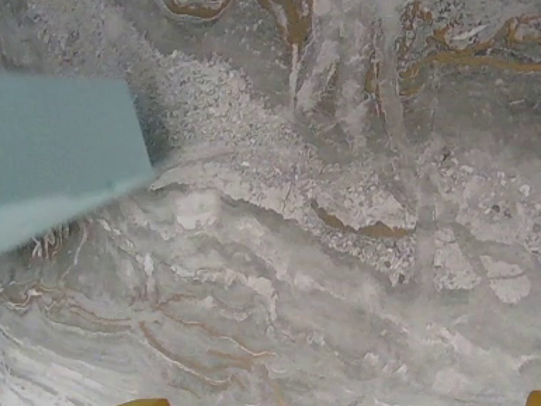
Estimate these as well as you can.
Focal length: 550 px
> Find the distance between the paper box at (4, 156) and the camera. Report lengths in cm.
17.3cm.
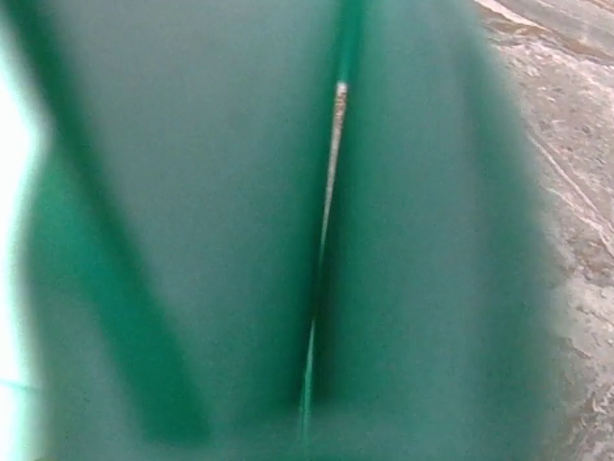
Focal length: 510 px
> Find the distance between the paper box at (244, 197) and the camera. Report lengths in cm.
19.7cm.
